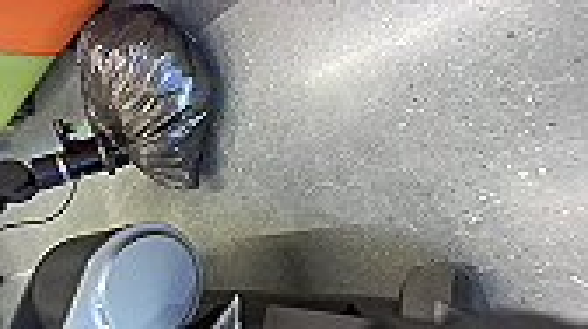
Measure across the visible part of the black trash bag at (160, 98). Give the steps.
Real size ≈ 23.0 cm
Edges: (85, 98), (208, 98)
Size in the image = 208 - 85 = 123 px
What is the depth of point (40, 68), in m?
0.798
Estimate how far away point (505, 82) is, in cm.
34.8
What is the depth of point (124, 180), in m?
0.855
